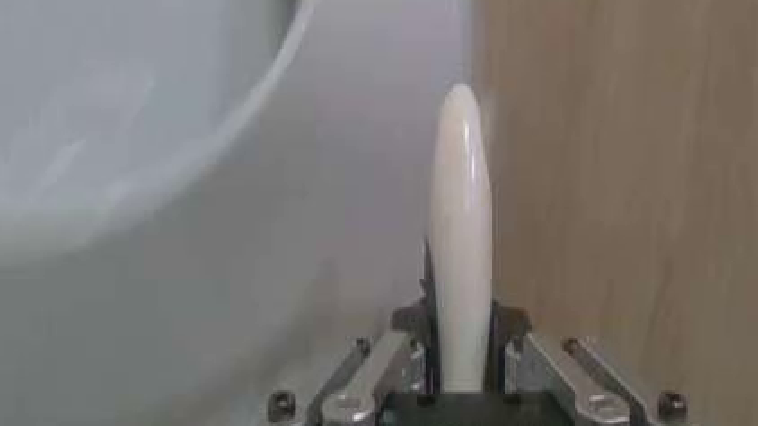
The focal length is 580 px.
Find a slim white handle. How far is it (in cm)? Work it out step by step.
Pixel: (460, 187)
Endpoints: (430, 238), (491, 238)
Size in pixels = 491 − 430 = 61 px
True size ≈ 1.8 cm
Distance = focal length × true size / size in pixels = 580 × 1.8 / 61 = 17.1 cm
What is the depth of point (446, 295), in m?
0.165
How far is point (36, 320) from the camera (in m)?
0.193
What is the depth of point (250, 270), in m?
0.240
